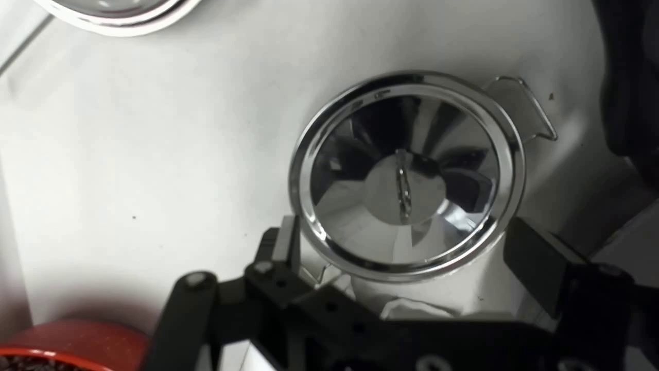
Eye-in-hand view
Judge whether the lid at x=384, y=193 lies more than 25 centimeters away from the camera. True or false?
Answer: false
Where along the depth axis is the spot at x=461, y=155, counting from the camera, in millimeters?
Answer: Approximately 163 millimeters.
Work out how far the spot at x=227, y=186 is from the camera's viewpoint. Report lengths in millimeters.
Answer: I'd say 213 millimeters.
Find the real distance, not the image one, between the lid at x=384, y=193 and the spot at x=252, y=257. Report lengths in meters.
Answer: approx 0.102 meters
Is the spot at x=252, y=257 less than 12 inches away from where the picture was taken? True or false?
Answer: true
